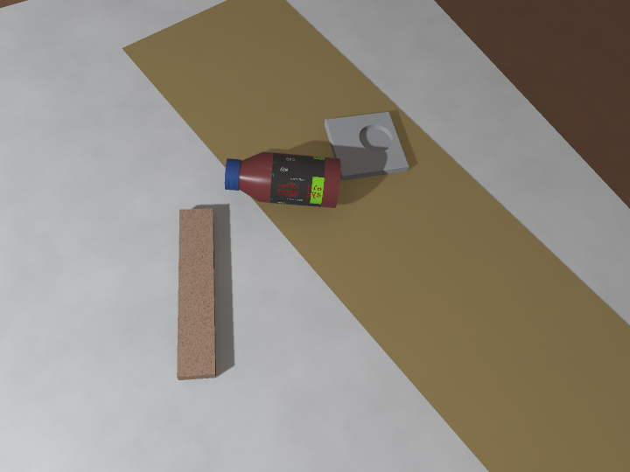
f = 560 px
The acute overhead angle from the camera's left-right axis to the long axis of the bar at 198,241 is 84 degrees.
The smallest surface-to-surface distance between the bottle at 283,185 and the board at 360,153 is 0.7 cm.
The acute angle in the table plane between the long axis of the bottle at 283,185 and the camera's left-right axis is 2 degrees.
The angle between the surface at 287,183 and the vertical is 48 degrees.
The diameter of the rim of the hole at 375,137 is 3.6 cm.
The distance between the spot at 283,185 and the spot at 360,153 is 10.9 cm.
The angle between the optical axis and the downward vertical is 28 degrees.
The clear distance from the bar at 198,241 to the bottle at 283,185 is 2.2 cm.
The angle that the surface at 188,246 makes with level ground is 0 degrees.
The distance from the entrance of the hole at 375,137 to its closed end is 0.7 cm.
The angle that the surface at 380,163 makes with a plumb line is 90 degrees.
